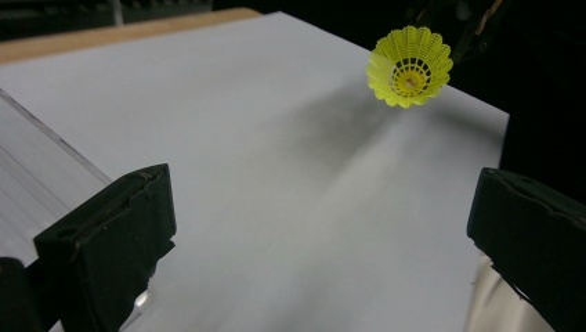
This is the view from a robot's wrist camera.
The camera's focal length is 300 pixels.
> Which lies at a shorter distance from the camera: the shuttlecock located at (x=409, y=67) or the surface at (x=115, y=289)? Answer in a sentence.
Between the surface at (x=115, y=289) and the shuttlecock located at (x=409, y=67), the nearer to the camera turns out to be the surface at (x=115, y=289).
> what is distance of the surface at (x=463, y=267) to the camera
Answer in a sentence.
The estimated depth of the surface at (x=463, y=267) from the camera is 0.255 m.
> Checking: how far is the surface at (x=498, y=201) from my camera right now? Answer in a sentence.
From the viewpoint of this photo, the surface at (x=498, y=201) is 0.078 m away.
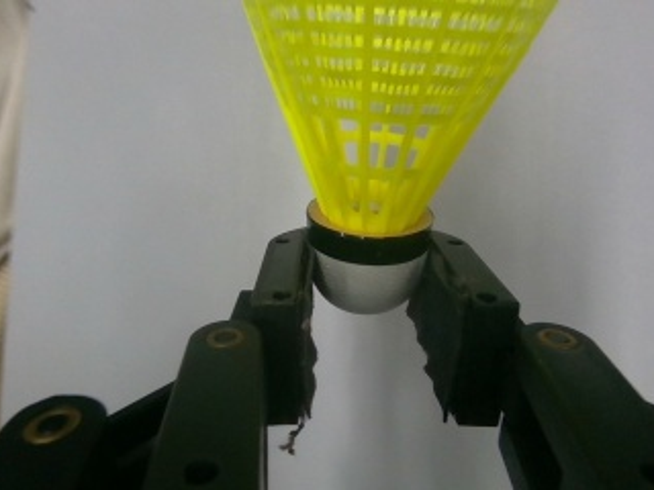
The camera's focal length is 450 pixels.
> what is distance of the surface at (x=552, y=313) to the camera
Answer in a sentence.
The estimated depth of the surface at (x=552, y=313) from the camera is 0.187 m.
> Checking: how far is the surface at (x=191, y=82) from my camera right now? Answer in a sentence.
From the viewpoint of this photo, the surface at (x=191, y=82) is 0.186 m away.
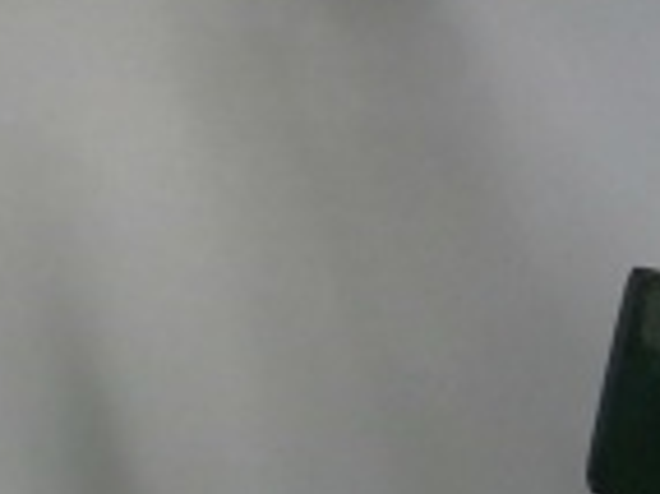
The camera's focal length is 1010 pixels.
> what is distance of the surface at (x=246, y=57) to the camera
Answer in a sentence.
The estimated depth of the surface at (x=246, y=57) from the camera is 0.233 m.
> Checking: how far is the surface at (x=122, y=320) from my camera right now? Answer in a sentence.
From the viewpoint of this photo, the surface at (x=122, y=320) is 0.202 m away.
